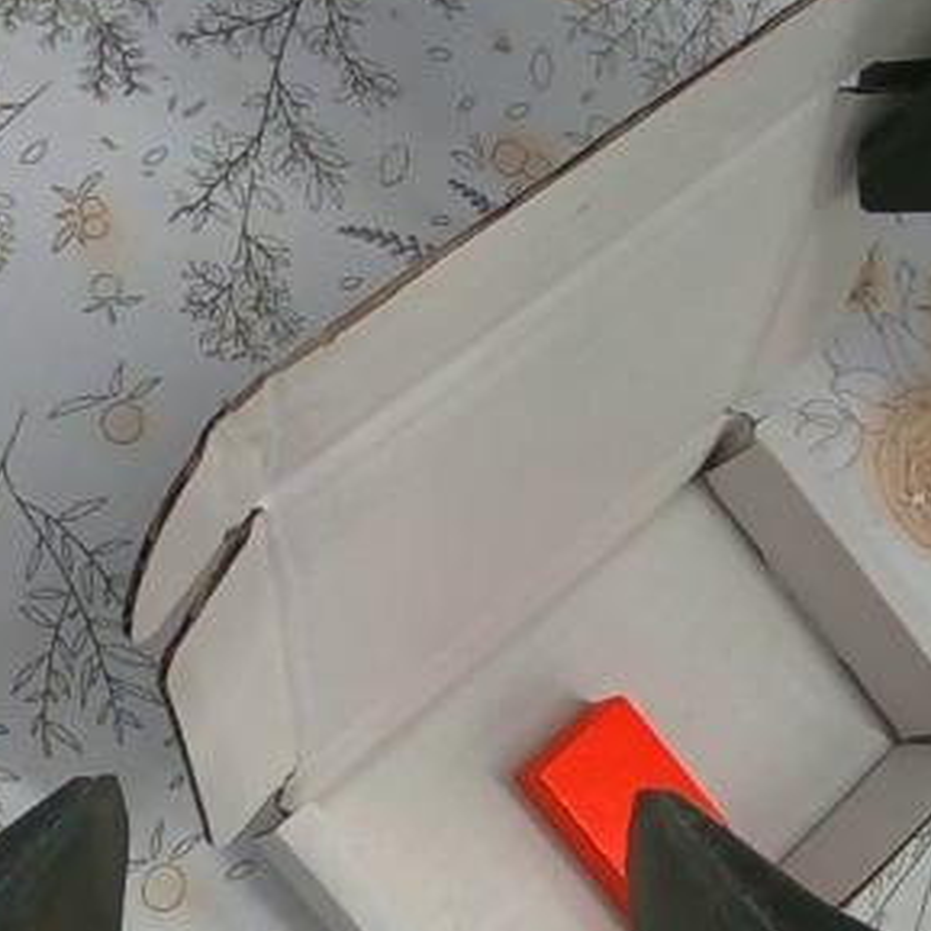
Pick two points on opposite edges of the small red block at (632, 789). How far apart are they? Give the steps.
True span ≈ 2.7 cm
Edge pixels: (564, 846), (671, 758)
Apparent span = √((671 − 564)² + (846 − 758)²) = 139 px
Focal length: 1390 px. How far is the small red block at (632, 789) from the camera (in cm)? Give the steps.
Depth = focal length × true span ÷ apparent span = 1390 × 2.7 ÷ 139 = 27.0 cm
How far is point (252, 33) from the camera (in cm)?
29.1
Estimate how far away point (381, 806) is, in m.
0.265
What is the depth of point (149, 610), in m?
0.163
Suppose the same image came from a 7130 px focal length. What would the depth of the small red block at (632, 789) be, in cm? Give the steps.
Depth = focal length × true span ÷ apparent span = 7130 × 2.7 ÷ 139 = 138.5 cm
